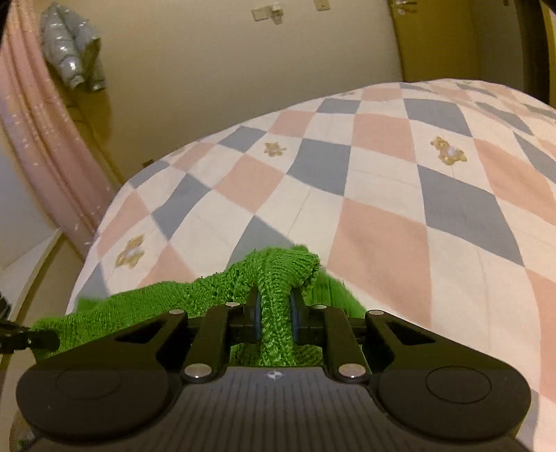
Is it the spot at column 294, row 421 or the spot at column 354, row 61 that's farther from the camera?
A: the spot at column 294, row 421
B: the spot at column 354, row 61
B
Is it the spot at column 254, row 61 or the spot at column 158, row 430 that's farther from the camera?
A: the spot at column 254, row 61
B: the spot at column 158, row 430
A
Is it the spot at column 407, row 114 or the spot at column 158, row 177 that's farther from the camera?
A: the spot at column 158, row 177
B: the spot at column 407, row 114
A
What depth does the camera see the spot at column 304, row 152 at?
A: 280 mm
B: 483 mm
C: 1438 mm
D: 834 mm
B
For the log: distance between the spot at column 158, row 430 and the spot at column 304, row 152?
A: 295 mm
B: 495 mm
B
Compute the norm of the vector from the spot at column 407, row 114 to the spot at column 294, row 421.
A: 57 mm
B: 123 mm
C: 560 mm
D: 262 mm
C
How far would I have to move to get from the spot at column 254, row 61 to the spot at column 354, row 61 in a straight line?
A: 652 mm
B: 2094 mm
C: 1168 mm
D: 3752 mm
A
